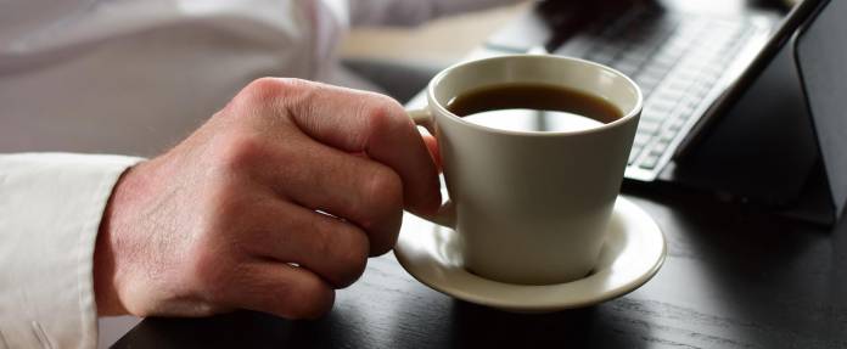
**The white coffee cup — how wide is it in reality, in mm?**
roughly 107 millimeters

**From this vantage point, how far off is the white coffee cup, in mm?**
roughly 581 millimeters

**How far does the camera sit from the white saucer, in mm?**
roughly 606 millimeters

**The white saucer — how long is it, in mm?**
roughly 124 millimeters

